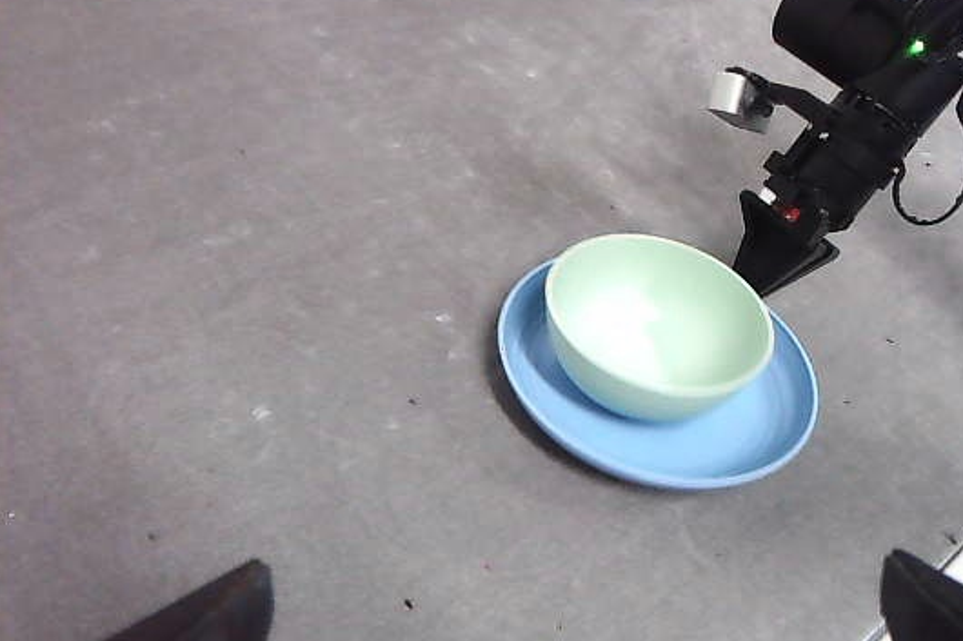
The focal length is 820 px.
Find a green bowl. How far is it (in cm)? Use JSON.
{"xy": [658, 325], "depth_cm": 54.8}
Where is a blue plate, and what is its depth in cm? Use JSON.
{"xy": [734, 443], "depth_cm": 49.7}
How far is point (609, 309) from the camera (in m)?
0.55
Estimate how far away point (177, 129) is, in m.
0.57
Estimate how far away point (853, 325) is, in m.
0.60
